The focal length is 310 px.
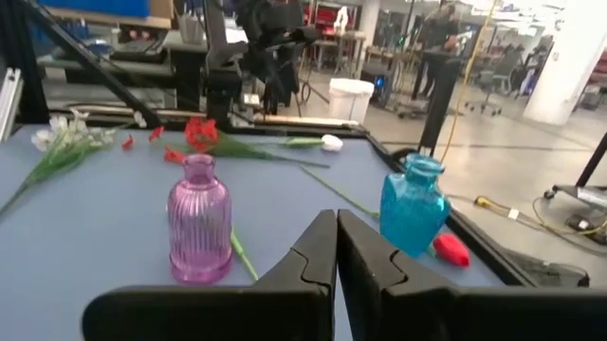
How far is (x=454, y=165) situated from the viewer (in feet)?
10.36

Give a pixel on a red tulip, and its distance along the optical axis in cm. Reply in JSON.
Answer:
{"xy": [450, 248], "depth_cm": 38.8}

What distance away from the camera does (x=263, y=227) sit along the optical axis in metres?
0.41

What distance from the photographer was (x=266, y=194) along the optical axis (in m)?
0.49

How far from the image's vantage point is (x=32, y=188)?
41.7 cm

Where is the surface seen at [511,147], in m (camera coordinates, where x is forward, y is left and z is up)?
(3.934, -2.624, 0.312)

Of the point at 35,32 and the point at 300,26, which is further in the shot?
the point at 35,32

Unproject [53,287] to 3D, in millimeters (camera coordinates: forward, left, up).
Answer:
(287, 240, -110)

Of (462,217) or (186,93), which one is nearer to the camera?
(462,217)

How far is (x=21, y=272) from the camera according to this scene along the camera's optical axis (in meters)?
0.30

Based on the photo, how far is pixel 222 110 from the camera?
2.289ft

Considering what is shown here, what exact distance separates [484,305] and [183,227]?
28.2 cm

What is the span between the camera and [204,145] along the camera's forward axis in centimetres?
59.9

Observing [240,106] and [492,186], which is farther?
[492,186]

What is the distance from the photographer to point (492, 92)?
15.912 ft

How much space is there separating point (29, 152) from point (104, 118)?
0.16 meters

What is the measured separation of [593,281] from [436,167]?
2.23 m

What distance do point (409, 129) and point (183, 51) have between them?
11.494ft
